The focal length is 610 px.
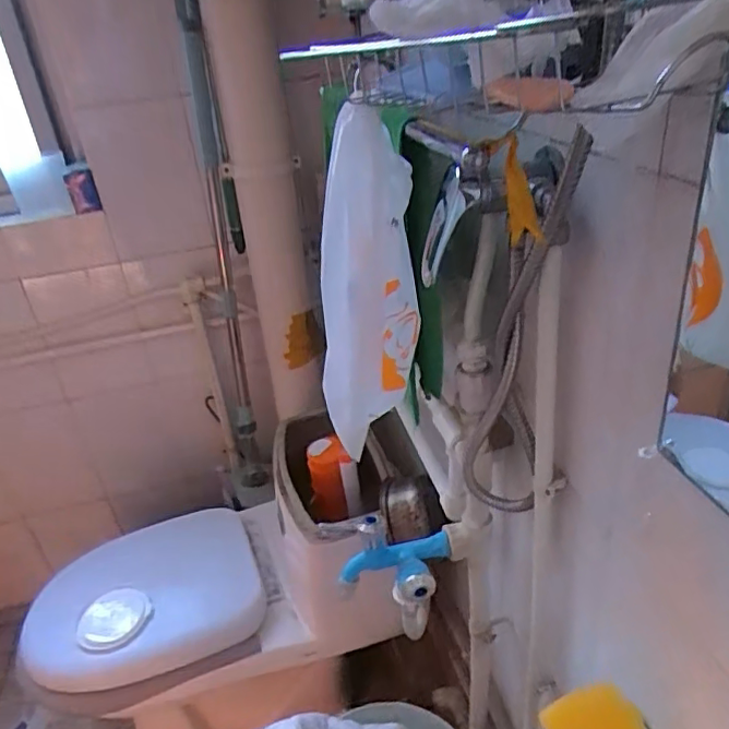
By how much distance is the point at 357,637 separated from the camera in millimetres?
1043

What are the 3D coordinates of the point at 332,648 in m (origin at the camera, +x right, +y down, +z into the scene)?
(-0.055, 0.484, 1.047)

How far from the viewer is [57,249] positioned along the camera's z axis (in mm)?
1282

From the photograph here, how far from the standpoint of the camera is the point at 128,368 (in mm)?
1391

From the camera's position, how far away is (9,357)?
1330mm

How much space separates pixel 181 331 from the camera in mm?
1363

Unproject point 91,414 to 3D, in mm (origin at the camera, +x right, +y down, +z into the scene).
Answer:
(-636, 116, 1431)

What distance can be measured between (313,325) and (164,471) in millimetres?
595

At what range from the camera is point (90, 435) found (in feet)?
4.796

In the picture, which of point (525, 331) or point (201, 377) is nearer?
point (525, 331)

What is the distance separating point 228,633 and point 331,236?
2.724 ft

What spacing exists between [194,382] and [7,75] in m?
0.758

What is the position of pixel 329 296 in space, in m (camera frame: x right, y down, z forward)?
(-0.029, -0.055, 0.498)

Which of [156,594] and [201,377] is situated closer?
[156,594]

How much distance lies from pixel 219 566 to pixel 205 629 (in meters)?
0.152

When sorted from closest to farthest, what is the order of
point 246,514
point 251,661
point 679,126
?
point 679,126
point 251,661
point 246,514

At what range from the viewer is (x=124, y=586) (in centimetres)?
112.2

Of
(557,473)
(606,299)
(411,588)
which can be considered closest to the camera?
(606,299)

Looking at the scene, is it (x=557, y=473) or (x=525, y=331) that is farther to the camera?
(x=557, y=473)

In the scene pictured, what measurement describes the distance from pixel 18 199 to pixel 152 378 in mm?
456

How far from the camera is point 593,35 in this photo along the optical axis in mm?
339

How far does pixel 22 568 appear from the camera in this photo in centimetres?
157.5

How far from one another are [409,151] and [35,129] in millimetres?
1167
